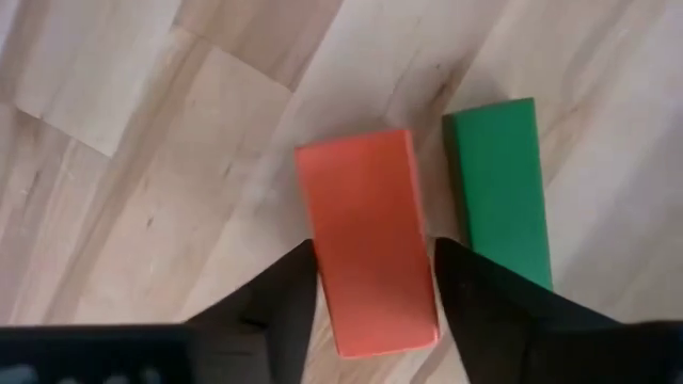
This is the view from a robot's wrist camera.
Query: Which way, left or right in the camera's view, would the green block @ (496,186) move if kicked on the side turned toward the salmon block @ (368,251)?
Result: right
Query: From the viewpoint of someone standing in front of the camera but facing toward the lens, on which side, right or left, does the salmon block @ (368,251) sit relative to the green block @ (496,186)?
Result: right
